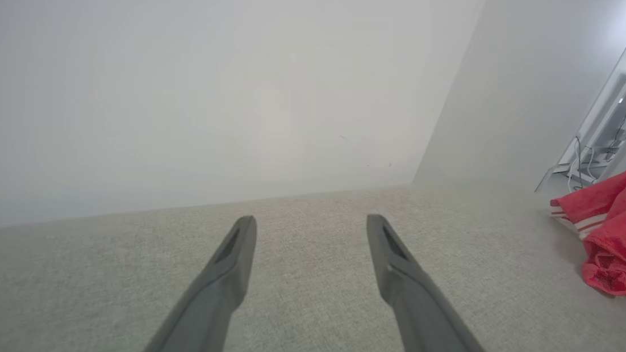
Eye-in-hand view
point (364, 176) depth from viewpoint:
62.1cm
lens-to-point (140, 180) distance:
40.3cm
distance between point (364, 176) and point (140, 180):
42.6cm
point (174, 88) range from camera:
36.6cm
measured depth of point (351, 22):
43.5cm
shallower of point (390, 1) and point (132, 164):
Point (132, 164)
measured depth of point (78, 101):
32.4cm
